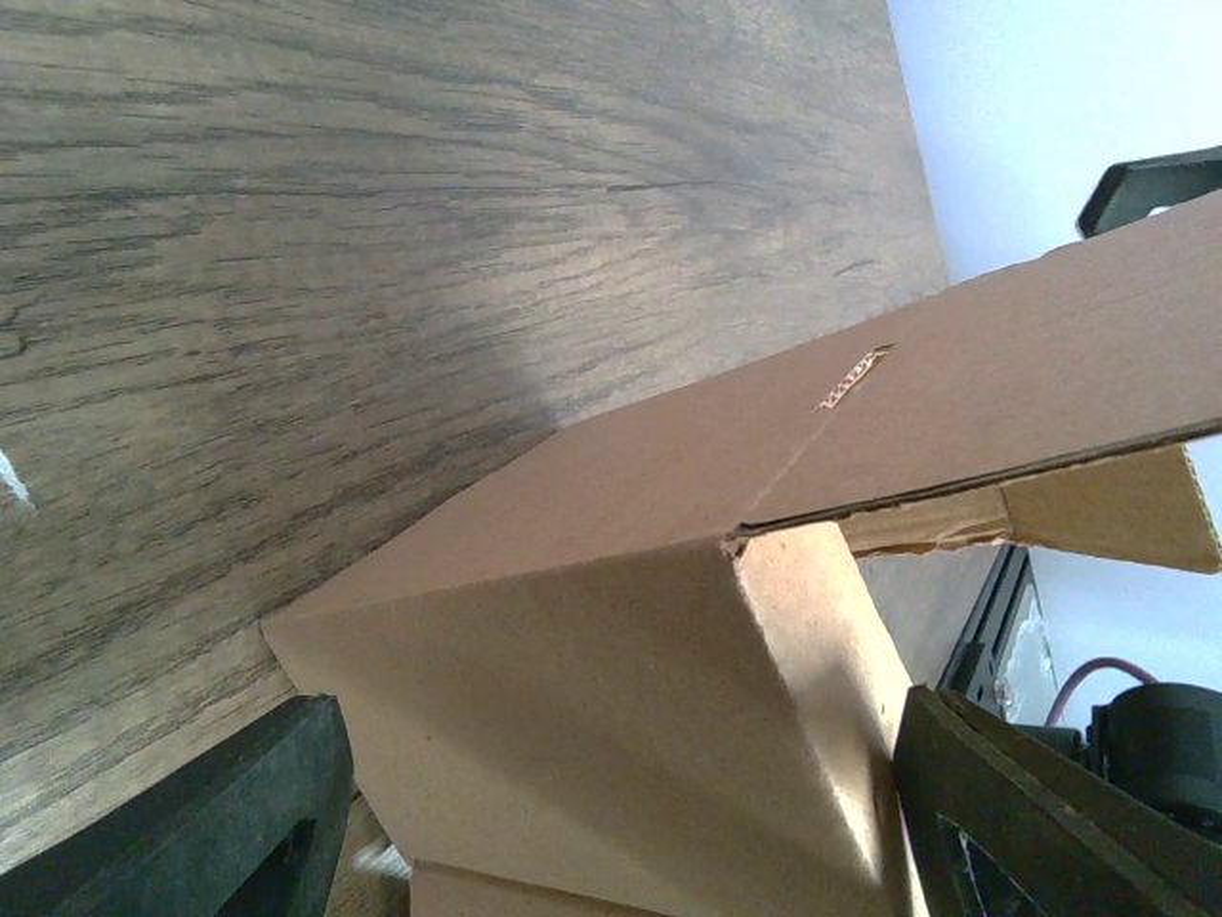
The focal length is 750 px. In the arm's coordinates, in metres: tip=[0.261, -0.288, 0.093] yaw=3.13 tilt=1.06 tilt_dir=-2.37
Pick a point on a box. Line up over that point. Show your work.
Box: pixel (617, 677)
Where the gripper would land: (623, 737)
Error right in the picture: about -0.006 m
Error up in the picture: about 0.008 m
Picture right, in the arm's axes = (cos(yaw), sin(yaw)) = (cos(3.13), sin(3.13)) = (-1.000, 0.012)
Picture up, in the arm's axes = (-sin(yaw), cos(yaw)) = (-0.012, -1.000)
Move = error right * picture right + error up * picture up = -0.006 * (-1.000, 0.012) + 0.008 * (-0.012, -1.000) = (0.006, -0.008) m
Target = tip + move = (0.261, -0.288) + (0.006, -0.008) = (0.267, -0.296) m
Distance to move = sqrt(0.006^2 + (-0.008)^2) = 0.010 m
Lined up already (within 0.02 m)? 0.010 < 0.02, so yes
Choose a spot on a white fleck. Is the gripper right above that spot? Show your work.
White fleck: pixel (10, 478)
Where the gripper would land: (623, 737)
Error right in the picture: about -0.049 m
Error up in the picture: about 0.037 m
Picture right, in the arm's axes = (cos(yaw), sin(yaw)) = (cos(3.13), sin(3.13)) = (-1.000, 0.012)
Picture up, in the arm's axes = (-sin(yaw), cos(yaw)) = (-0.012, -1.000)
Move = error right * picture right + error up * picture up = -0.049 * (-1.000, 0.012) + 0.037 * (-0.012, -1.000) = (0.049, -0.038) m
Target = tip + move = (0.261, -0.288) + (0.049, -0.038) = (0.310, -0.326) m
Distance to move = sqrt(0.049^2 + (-0.038)^2) = 0.062 m
Lined up (within 0.02 m)? 0.062 >= 0.02, so no
